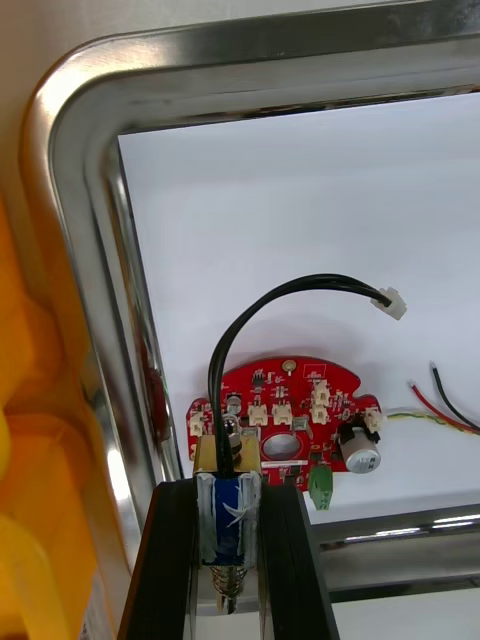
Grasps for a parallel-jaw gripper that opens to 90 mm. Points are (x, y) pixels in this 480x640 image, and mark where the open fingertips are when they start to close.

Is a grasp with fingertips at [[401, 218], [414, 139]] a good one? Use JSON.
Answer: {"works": false, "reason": "misses"}

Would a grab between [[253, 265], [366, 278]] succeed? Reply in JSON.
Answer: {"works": false, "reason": "too_narrow"}

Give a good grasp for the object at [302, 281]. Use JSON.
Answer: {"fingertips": [[301, 317], [311, 241]]}

